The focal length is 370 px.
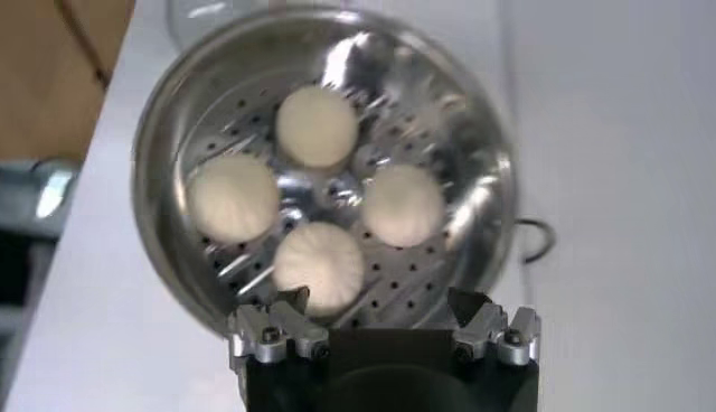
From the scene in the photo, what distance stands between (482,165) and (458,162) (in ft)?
0.098

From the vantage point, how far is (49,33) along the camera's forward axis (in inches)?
51.52

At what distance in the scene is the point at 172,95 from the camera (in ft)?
0.919

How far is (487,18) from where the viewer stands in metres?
0.680

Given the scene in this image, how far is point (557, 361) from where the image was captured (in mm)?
495

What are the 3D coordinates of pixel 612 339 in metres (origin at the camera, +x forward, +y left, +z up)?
(0.524, -0.357, -0.184)

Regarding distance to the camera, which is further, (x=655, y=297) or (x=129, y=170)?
(x=655, y=297)

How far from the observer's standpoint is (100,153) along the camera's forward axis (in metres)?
0.468

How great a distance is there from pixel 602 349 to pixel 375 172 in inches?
16.81

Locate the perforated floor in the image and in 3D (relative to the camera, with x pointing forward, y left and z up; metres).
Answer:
[318, 200], at (0.342, 0.040, 0.009)

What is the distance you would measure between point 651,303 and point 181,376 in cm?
65.7

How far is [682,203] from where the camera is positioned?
2.063ft

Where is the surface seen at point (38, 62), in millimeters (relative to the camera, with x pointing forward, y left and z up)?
(1270, 1115, 510)

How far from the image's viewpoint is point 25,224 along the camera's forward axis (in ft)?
2.805

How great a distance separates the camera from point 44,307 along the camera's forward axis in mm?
407

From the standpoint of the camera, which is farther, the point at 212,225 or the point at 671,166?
the point at 671,166

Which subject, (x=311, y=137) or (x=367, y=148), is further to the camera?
(x=367, y=148)

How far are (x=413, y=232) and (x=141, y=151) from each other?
216 millimetres
